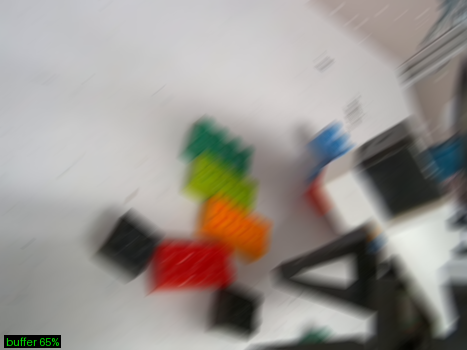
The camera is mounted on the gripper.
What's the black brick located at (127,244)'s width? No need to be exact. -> I'd put it at 31 mm.
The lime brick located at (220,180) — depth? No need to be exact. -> Somewhere near 273 mm.
